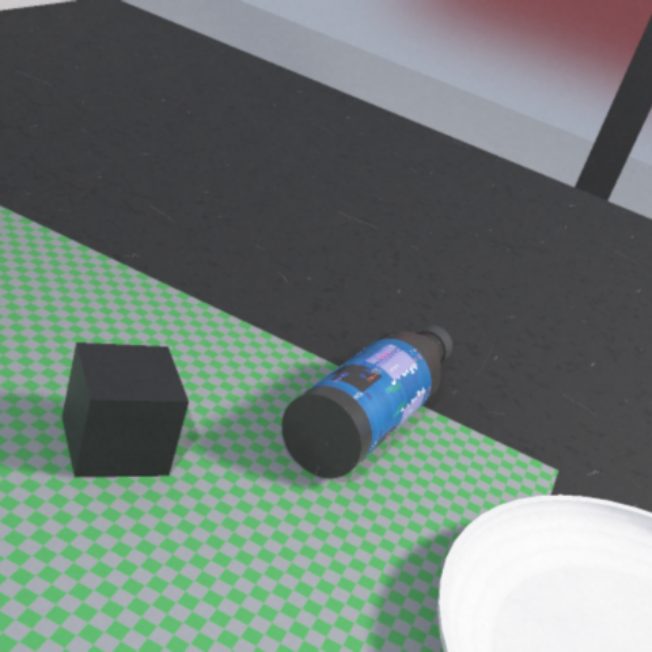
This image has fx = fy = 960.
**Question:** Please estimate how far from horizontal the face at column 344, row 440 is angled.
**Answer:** 90°

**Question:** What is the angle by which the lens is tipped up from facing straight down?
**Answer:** 62°

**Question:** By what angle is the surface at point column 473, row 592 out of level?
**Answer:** 23°

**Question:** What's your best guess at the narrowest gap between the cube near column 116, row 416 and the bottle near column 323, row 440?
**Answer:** 7 centimetres

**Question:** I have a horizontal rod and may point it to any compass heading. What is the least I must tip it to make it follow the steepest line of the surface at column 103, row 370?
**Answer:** 0°

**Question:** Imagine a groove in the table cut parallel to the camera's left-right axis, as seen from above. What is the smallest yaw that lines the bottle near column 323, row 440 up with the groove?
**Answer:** 60°

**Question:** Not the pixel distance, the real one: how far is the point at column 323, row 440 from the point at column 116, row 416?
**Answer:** 13 centimetres

